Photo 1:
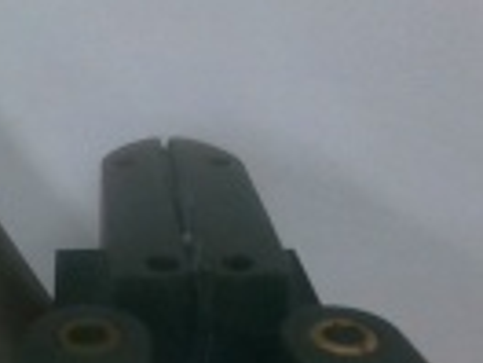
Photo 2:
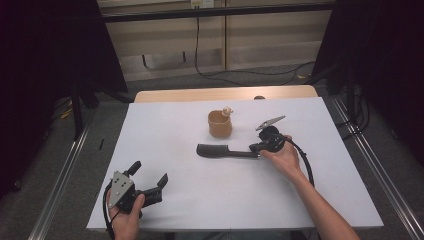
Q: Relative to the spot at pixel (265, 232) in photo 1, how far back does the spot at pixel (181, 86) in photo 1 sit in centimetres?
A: Approx. 3.8 cm
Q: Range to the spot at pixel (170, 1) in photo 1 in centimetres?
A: Approx. 12.7 cm
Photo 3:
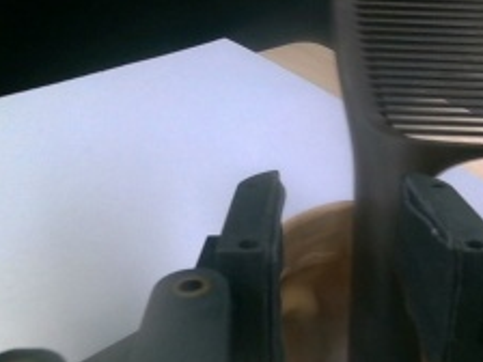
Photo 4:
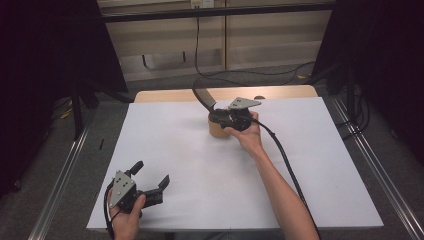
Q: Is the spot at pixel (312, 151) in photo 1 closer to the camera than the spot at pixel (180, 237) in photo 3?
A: Yes
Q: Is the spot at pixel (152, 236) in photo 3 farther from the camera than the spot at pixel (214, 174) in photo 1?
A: Yes
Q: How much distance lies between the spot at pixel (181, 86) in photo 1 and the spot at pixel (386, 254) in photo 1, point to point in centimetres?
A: Approx. 3.8 cm
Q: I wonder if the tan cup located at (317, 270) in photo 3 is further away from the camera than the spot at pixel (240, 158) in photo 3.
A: No
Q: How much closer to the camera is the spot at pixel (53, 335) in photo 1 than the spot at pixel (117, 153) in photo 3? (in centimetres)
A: 24.7 cm
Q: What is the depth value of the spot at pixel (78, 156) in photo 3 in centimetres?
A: Approx. 31.5 cm
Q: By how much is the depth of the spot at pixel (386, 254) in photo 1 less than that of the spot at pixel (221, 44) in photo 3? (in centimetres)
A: 35.8 cm
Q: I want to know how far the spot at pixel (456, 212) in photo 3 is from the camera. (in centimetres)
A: Approx. 8.3 cm
